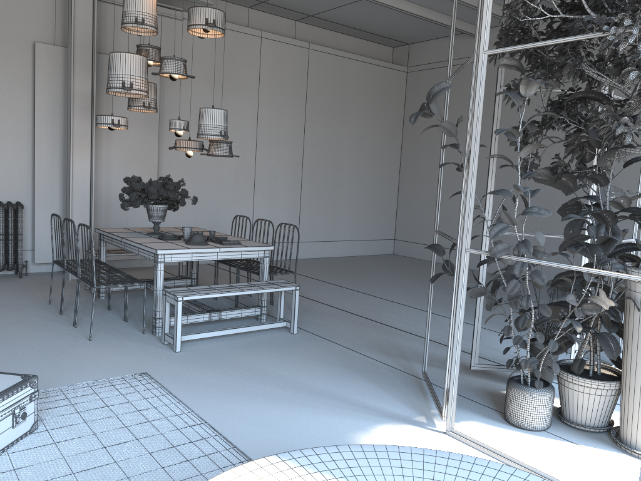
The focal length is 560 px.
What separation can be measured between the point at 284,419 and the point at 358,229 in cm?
783

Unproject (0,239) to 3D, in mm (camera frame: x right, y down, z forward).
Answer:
(-3985, -12, 6923)

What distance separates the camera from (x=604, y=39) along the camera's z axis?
2.47m

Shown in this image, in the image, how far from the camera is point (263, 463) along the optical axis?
2.19 meters

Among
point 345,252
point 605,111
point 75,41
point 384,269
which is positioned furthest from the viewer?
point 345,252

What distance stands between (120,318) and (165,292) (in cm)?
109

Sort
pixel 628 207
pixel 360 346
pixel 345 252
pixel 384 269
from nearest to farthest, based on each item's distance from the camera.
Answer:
pixel 628 207, pixel 360 346, pixel 384 269, pixel 345 252

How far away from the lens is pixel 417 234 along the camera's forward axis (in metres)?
11.3

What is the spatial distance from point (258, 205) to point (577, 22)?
7.03 metres

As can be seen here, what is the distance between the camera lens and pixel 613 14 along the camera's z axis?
3020mm

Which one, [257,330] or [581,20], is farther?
[257,330]

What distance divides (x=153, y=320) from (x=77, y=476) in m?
2.40

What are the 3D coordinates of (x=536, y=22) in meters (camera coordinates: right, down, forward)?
(3.55, -3.59, 9.14)

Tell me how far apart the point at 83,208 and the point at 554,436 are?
241 inches

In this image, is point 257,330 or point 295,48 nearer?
point 257,330

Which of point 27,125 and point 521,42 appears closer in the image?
point 521,42

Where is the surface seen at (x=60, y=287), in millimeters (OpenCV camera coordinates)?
(-3143, 571, 6708)

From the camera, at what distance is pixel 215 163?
8973 mm

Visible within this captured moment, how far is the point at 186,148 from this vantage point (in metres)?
6.37

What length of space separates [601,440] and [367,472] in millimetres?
2015

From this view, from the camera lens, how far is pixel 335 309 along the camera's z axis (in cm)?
644

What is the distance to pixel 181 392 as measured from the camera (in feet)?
12.4

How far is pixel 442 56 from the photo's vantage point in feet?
35.0
